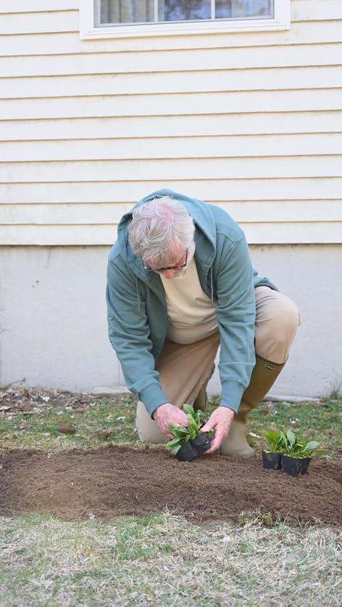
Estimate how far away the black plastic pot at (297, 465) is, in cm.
308.8
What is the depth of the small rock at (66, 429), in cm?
419.5
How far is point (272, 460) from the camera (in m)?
3.162
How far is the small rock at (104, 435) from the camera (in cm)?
414.8
